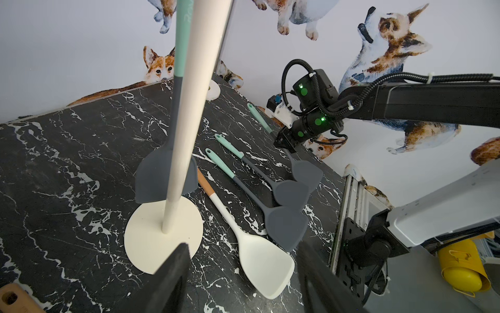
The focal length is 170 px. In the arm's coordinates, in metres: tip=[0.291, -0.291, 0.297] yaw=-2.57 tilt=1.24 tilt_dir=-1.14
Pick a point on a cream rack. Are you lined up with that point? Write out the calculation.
Cream rack: at (187, 108)
Where the gripper would land if lowered vertically: (180, 301)
Offset right in the image ≈ -0.050 m (measured parallel to the ground, though from here the point appears right of the landing spot)
Offset up in the image ≈ 0.085 m
Image right, in the arm's axes = (cos(yaw), sin(yaw)) = (cos(-2.57), sin(-2.57)) = (-0.841, -0.541)
Image up, in the arm's axes = (-sin(yaw), cos(yaw)) = (0.541, -0.841)
Move = offset right × image right + offset up × image up = -0.050 × (-0.841, -0.541) + 0.085 × (0.541, -0.841) = (0.088, -0.044) m
Goal = tip + move = (0.291, -0.291) + (0.088, -0.044) = (0.379, -0.335) m
Length of the move = √(0.088² + (-0.044)²) = 0.098 m
Lined up (within 0.02 m)? 0.098 ≥ 0.02, so no
